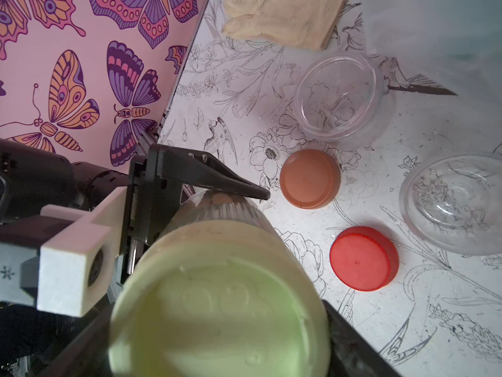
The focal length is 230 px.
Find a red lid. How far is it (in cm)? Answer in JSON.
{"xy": [364, 259], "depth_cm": 26.7}
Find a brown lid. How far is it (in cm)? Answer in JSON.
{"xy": [309, 178], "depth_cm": 32.5}
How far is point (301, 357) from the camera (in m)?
0.075
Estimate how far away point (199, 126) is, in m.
0.518
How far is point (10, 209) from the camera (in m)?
0.154
